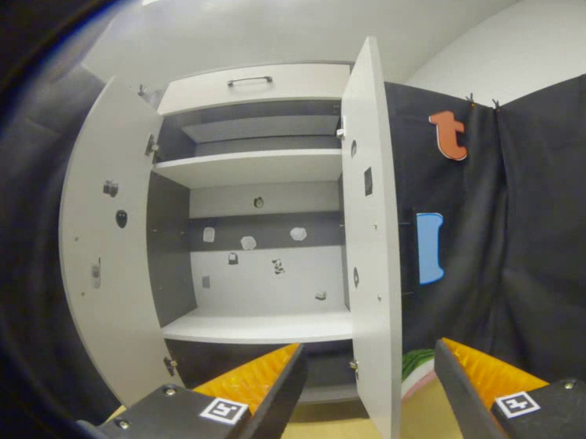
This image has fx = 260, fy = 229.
Q: So how far away from us is point column 481, row 188 in this picture? Round it. Use a full sentence.
A: Relative to the camera, point column 481, row 188 sits at a depth of 0.85 meters.
Q: If I'm looking through this camera, how far away is point column 545, row 240? Round it. Use a full sentence.
A: The distance between the lens and point column 545, row 240 is 0.61 meters.
Q: Point column 321, row 88 — depth? Round it. Use a full sentence.
A: The distance from the camera to point column 321, row 88 is 0.56 meters.
Q: Could you estimate how far point column 517, row 197 is from the camera? Round it. Use a full sentence.
A: The z-distance from the camera to point column 517, row 197 is 0.78 meters.
Q: I want to know how far point column 238, row 337 is from the camera. Round it. Use a full sentence.
A: The range from the camera to point column 238, row 337 is 0.51 meters.
Q: what's the real distance point column 481, row 188 to point column 238, row 337
Round it. Use a full sentence.
A: Going straight from point column 481, row 188 to point column 238, row 337 covers 1.10 meters.
Q: Is the distance from the camera to point column 298, row 70 smaller than the distance from the camera to point column 364, row 212? True or false?
A: False
